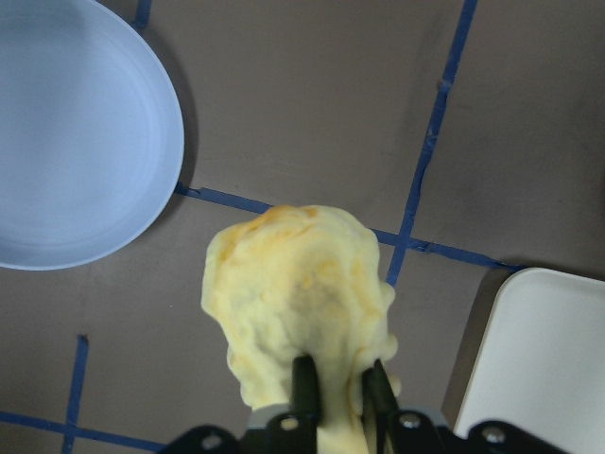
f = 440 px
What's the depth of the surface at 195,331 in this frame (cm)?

about 38.2 centimeters

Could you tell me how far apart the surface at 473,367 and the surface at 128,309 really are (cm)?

about 31.0 centimeters

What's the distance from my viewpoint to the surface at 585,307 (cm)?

about 38.9 centimeters

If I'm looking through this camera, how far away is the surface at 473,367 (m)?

about 0.398 meters

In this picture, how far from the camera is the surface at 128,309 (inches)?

about 14.8 inches

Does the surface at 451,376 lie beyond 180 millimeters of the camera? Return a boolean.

true

